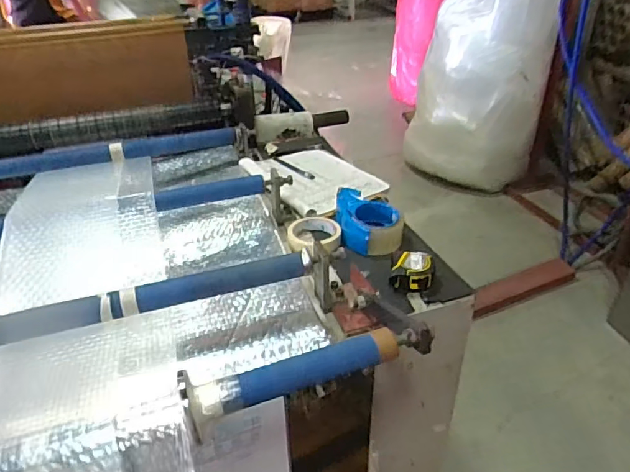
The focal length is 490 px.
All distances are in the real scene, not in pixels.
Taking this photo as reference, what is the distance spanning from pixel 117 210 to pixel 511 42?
191.5 centimetres

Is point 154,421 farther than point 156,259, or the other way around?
point 156,259

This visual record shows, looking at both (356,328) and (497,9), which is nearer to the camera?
(356,328)

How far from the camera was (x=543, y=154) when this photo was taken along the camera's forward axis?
8.535ft

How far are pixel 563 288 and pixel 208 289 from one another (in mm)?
1329

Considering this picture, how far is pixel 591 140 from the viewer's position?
2.413m

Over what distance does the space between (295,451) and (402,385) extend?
204mm

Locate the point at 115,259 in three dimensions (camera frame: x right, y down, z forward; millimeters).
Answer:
(-293, 34, 720)

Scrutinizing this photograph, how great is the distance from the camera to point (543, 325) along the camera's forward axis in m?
1.611

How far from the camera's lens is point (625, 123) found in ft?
8.015

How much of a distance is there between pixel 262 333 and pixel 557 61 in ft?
6.841

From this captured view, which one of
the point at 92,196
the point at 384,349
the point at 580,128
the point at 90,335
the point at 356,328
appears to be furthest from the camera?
the point at 580,128

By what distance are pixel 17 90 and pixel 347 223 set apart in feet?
3.046

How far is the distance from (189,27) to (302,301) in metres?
0.809

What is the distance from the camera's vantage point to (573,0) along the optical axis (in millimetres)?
1947

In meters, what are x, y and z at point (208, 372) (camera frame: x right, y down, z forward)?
(-0.137, 0.176, 0.632)

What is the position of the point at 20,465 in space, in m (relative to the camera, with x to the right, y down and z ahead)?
(-0.266, 0.208, 0.444)

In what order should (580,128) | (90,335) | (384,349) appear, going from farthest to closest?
(580,128) → (90,335) → (384,349)

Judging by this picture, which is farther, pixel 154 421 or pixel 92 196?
pixel 92 196

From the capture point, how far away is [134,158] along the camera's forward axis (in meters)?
1.051

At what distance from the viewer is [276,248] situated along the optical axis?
85.2 centimetres

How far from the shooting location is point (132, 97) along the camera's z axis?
4.195 feet

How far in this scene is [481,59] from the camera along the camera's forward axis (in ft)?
7.362
